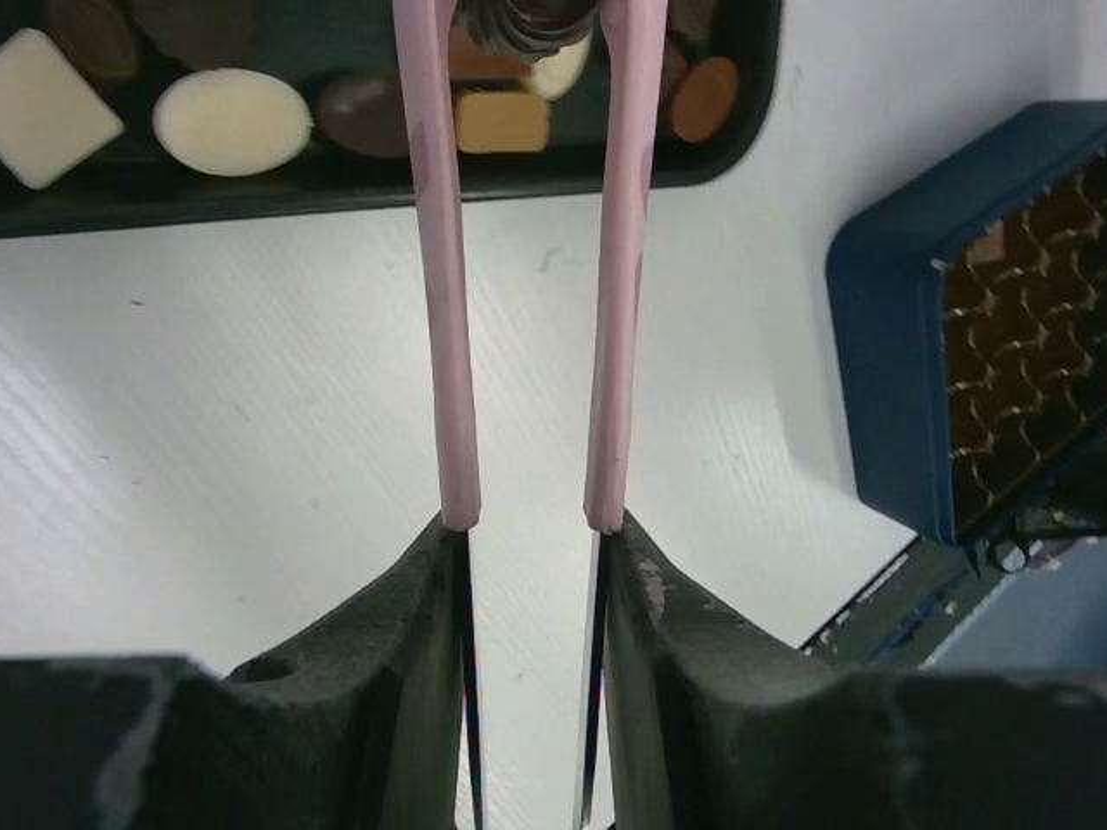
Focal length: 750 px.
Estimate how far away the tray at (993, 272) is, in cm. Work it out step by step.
True span ≈ 22.3 cm
Edge pixels: (963, 543), (1010, 120)
Span in the image = √((1010 − 963)² + (543 − 120)²) = 426 px
Depth = focal length × true span / span in the image = 750 × 22.3 / 426 = 39.3 cm
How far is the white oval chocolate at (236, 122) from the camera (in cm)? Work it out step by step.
True span ≈ 4.1 cm
Edge pixels: (154, 122), (312, 122)
Span in the image = 312 − 154 = 158 px
Depth = focal length × true span / span in the image = 750 × 4.1 / 158 = 19.5 cm
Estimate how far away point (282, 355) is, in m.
0.247
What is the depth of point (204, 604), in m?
0.261
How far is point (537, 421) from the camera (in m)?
0.306
